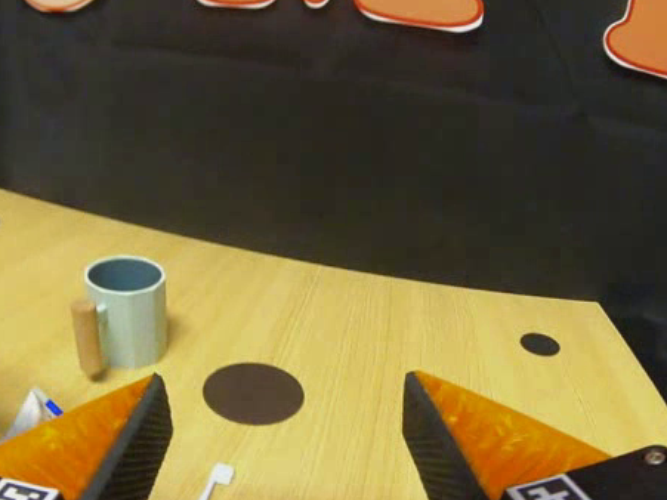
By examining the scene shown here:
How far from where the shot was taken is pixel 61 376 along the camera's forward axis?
0.376m

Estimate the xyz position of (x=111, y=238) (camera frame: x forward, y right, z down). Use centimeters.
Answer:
(67.9, -34.1, -1.1)

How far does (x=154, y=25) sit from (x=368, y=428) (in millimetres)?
595

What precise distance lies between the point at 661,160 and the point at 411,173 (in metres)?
0.338

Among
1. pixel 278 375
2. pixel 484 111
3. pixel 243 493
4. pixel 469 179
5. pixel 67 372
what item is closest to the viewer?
pixel 243 493

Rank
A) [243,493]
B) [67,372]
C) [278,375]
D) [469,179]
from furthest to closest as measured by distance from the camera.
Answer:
[469,179]
[278,375]
[67,372]
[243,493]

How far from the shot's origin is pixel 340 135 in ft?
1.890

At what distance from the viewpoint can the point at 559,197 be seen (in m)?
0.560

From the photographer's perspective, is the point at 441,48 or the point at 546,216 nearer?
the point at 441,48

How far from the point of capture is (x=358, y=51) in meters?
0.505

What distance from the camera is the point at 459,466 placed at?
10.4 centimetres

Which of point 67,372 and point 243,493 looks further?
point 67,372

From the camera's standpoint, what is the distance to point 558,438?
0.108 m

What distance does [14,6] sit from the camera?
1.788 feet

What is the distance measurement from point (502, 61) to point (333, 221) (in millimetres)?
327

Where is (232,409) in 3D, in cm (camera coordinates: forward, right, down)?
(39.3, -8.4, 16.2)

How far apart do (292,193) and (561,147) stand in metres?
0.361

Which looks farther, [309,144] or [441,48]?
[309,144]

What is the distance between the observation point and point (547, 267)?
626 millimetres

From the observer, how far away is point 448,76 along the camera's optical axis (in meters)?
0.501

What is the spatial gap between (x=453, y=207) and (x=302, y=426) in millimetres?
367

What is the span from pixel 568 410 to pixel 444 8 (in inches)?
19.74

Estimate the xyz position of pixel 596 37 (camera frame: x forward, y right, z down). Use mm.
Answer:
(430, 311, -255)
